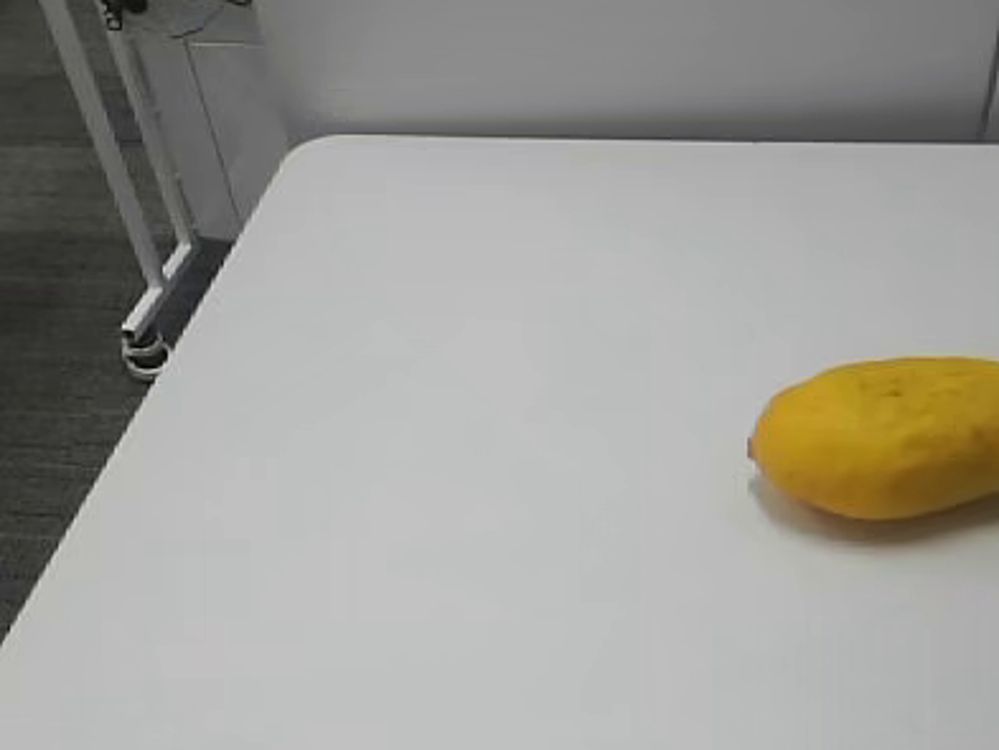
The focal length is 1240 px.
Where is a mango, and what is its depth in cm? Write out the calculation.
Position in the image: (921, 438)
Opposite edges: (908, 356), (926, 515)
Size in pixels = √((926 − 908)² + (515 − 356)²) = 160 px
Physical size ≈ 6.2 cm
Depth = focal length × physical size ÷ size in pixels = 1240 × 6.2 ÷ 160 = 48.0 cm
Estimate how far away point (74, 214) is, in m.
1.95
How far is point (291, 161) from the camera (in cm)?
69.9
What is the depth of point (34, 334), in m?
1.75
